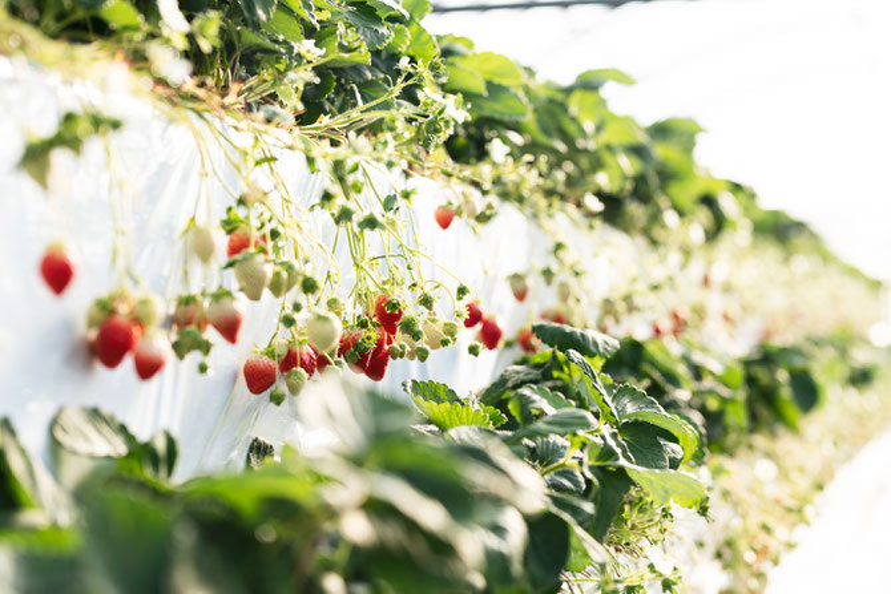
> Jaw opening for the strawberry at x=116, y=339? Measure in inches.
About 1.5 inches across.
